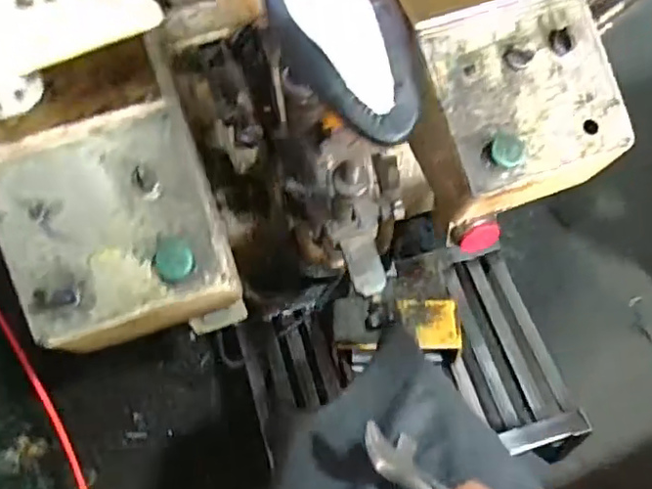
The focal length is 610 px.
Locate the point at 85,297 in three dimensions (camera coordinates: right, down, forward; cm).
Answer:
(-27.3, 6.5, 71.4)

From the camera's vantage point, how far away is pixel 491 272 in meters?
1.279

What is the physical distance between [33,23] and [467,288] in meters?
0.941

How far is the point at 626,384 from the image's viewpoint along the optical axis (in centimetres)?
142.9

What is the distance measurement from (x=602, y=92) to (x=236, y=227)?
730 mm

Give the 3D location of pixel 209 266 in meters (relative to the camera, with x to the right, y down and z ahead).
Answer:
(-0.134, 0.030, 0.727)

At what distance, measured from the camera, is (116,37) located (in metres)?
0.574

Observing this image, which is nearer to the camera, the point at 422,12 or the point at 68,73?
the point at 68,73

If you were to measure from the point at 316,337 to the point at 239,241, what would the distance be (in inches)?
9.85

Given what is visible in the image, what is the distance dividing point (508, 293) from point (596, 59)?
22.30 inches

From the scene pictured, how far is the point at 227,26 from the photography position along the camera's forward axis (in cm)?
93.9

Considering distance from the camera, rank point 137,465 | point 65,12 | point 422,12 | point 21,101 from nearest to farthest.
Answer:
point 65,12
point 21,101
point 422,12
point 137,465

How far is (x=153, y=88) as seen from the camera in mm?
756

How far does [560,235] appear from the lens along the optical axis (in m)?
1.417

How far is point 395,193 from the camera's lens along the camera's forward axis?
1342mm

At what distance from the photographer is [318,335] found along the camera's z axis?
4.076 ft

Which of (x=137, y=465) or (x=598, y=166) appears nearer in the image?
(x=598, y=166)

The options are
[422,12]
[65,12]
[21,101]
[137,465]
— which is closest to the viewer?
[65,12]

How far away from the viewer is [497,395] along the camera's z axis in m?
1.154

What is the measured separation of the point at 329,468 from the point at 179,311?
0.291 metres

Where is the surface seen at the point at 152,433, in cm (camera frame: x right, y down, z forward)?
(-40.2, 44.8, 141.6)

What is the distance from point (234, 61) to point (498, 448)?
690 millimetres
